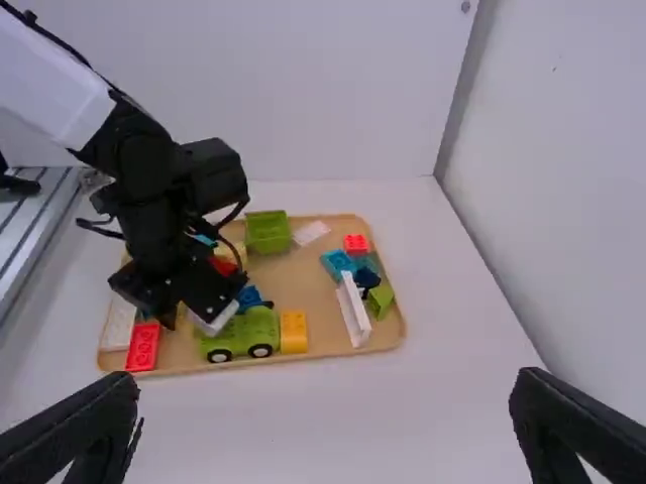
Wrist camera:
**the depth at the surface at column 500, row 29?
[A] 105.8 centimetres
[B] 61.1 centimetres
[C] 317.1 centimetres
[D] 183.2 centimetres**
[B] 61.1 centimetres

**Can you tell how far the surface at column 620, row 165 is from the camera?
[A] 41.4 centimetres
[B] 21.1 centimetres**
[A] 41.4 centimetres

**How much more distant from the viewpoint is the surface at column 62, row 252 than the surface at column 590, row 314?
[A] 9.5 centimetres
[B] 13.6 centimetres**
[B] 13.6 centimetres

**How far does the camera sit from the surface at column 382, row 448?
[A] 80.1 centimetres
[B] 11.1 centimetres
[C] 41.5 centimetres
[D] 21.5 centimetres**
[C] 41.5 centimetres

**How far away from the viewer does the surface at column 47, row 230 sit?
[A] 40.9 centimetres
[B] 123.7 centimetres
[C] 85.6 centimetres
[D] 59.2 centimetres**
[D] 59.2 centimetres

